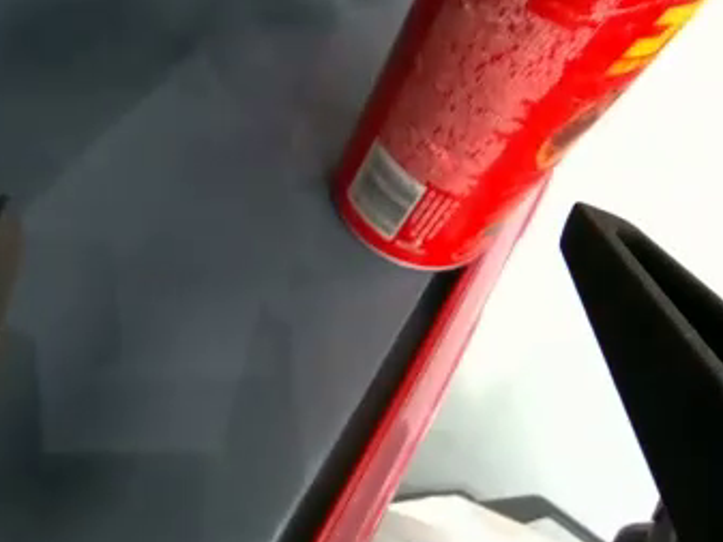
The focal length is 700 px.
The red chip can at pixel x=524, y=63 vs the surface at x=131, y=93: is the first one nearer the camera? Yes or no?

yes

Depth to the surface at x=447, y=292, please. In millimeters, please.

276 millimeters

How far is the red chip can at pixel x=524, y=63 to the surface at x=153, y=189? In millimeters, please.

135 millimeters

